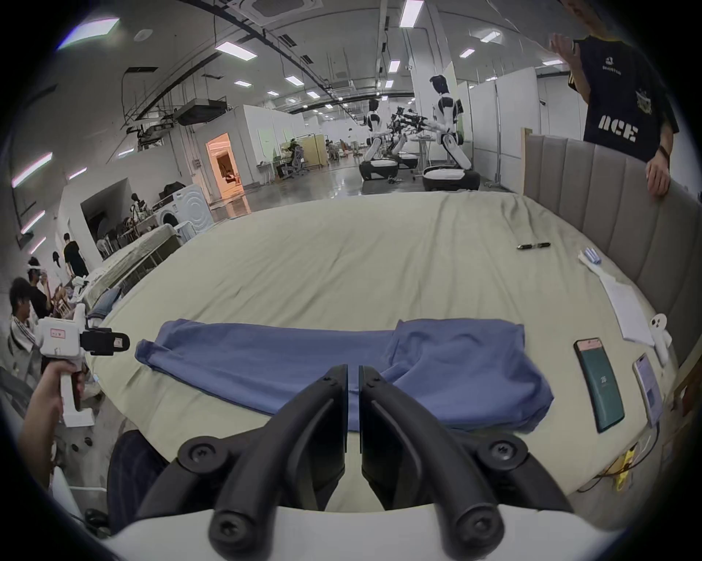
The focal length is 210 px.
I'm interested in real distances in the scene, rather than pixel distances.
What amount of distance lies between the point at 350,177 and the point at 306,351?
4.809 meters

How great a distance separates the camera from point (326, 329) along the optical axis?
0.326 meters

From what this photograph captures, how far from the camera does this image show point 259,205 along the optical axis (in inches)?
155.82

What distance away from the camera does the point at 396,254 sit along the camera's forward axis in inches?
19.03

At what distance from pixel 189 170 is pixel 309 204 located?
24.672 feet

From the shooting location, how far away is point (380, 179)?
3.589 meters

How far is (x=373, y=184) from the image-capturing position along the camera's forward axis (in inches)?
134.21

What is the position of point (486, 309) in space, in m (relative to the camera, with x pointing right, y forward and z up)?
(0.229, 0.302, -0.049)

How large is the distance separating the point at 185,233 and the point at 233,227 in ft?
5.304

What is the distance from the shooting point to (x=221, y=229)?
99.9cm

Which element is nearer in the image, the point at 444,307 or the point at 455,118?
the point at 444,307

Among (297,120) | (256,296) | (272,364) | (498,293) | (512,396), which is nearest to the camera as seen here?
(512,396)

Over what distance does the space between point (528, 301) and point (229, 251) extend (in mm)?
891

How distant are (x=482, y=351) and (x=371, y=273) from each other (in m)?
0.265

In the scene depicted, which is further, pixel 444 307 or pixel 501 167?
pixel 501 167

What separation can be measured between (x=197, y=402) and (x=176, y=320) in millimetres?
261

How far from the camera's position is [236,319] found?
0.377 m

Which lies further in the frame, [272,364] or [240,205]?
[240,205]

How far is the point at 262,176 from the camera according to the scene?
20.029 feet

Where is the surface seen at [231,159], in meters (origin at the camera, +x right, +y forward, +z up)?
(-4.198, 5.762, 4.292)

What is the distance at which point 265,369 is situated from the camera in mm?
276

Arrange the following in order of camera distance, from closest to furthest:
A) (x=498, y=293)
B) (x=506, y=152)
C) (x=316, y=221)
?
(x=498, y=293), (x=316, y=221), (x=506, y=152)

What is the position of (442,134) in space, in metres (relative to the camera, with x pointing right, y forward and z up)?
(1.054, 1.869, 1.697)
